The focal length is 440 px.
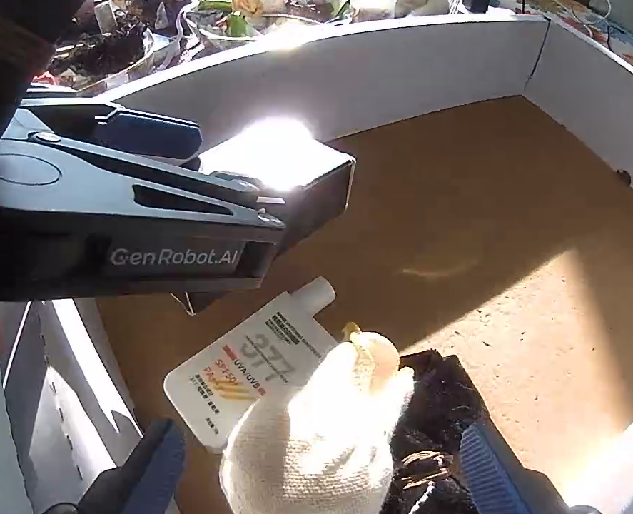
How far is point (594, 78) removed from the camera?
0.334 meters

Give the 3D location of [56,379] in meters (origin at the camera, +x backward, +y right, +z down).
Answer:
(-0.120, -0.085, 0.037)

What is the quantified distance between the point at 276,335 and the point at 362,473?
0.304 feet

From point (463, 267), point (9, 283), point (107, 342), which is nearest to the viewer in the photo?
point (9, 283)

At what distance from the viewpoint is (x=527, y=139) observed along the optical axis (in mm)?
366

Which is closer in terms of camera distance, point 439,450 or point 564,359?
point 439,450

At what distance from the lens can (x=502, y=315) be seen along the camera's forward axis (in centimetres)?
25.0

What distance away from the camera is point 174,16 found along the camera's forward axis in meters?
0.637

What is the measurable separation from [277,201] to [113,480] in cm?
10.6

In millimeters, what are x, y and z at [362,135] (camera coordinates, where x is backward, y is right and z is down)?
(-351, 38, -101)

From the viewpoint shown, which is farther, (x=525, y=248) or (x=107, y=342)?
(x=525, y=248)

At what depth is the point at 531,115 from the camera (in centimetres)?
39.4

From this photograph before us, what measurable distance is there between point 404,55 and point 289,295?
0.699ft

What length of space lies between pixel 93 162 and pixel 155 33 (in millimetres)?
682

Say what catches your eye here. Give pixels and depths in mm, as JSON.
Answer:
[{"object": "dark fabric pouch", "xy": [437, 505], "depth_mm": 151}, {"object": "cream knitted pouch", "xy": [312, 462], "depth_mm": 146}]

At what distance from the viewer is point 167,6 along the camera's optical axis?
63.2cm

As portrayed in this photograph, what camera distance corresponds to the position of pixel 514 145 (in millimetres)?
358

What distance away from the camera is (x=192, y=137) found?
0.677 feet
